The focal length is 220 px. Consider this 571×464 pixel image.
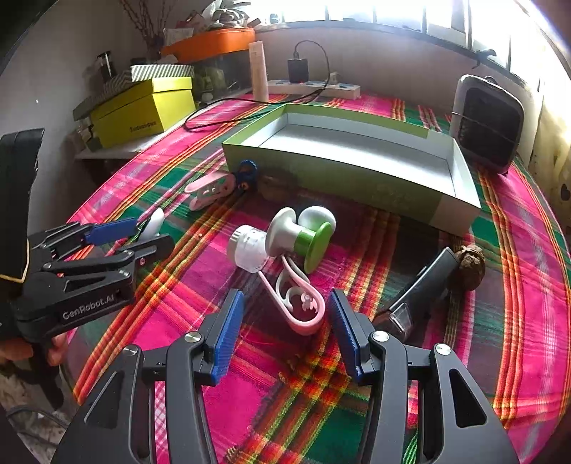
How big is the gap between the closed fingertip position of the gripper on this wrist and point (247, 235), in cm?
4.5

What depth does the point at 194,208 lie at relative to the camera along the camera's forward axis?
0.613ft

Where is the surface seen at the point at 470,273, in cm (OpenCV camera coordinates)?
(11.8, 2.2, 9.9)

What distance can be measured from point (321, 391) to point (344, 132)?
0.955ft

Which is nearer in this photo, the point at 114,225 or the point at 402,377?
the point at 402,377

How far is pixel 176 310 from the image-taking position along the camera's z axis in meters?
0.129

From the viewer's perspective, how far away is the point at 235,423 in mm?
83

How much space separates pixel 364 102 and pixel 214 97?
1.343ft

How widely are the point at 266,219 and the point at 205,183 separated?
6.4 cm

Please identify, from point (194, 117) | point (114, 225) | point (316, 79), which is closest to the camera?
point (114, 225)

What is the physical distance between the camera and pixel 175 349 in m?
0.065

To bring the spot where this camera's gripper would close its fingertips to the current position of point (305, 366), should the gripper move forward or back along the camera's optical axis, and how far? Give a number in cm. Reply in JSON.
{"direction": "back", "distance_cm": 2.7}

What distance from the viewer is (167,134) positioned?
0.367 m

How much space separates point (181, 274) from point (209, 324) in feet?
0.256

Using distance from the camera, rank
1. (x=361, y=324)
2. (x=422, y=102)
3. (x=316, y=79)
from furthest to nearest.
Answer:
1. (x=316, y=79)
2. (x=422, y=102)
3. (x=361, y=324)

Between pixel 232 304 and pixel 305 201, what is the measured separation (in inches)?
4.45

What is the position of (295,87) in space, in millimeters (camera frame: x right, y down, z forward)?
(28, -362, 433)

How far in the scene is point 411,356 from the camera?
64 mm

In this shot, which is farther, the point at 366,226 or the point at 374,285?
the point at 366,226

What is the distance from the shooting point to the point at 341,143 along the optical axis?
0.246m

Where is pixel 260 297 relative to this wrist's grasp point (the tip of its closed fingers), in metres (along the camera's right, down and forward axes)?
(-0.015, 0.000, 0.003)

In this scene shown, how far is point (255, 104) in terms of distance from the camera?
0.410 meters

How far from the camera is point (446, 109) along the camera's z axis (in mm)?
398

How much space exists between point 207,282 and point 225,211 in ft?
0.229

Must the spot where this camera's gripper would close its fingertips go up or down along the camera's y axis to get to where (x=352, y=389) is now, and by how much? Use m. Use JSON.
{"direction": "down", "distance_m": 0.041}

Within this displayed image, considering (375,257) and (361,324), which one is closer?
(361,324)

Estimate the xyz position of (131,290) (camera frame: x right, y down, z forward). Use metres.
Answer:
(-0.083, 0.028, 0.096)
